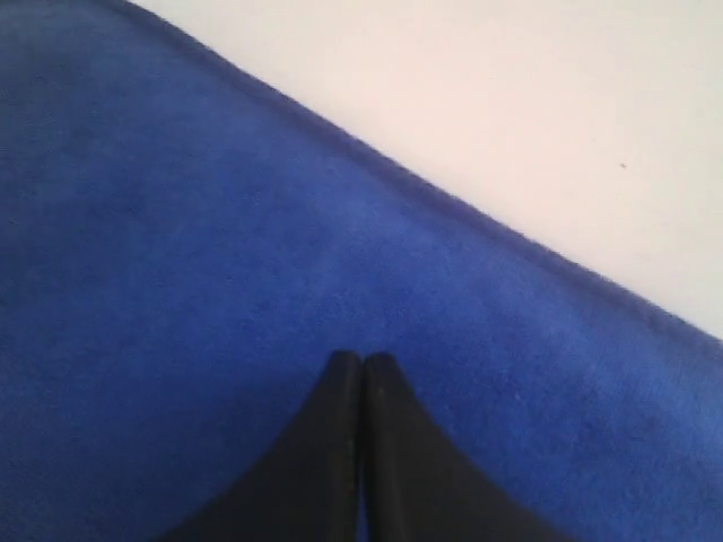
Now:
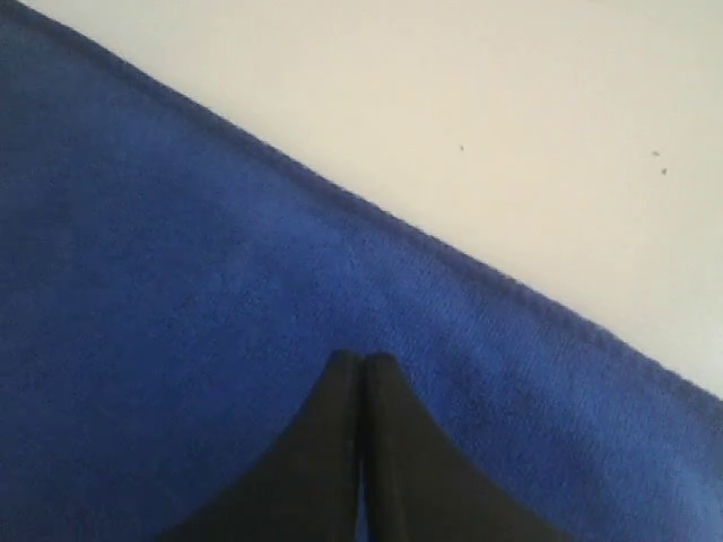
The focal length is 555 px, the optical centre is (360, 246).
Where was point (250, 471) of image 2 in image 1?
on the gripper
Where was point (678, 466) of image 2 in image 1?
out of view
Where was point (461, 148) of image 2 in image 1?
[631, 166]
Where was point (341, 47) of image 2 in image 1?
[495, 51]
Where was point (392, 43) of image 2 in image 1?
[550, 49]
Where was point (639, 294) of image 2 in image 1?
out of view
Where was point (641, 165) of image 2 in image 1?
out of view
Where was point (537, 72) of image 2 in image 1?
[707, 89]
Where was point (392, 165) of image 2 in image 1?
[557, 180]
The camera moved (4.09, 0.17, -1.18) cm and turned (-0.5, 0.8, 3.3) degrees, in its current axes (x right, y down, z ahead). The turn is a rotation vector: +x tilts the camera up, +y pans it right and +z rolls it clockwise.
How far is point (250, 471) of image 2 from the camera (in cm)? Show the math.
Match in image 1: it moves with the camera, so can't triangulate
Estimated depth ≈ 7.3 cm
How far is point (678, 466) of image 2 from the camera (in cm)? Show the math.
Match in image 1: out of view, so can't triangulate
Estimated depth ≈ 12.9 cm
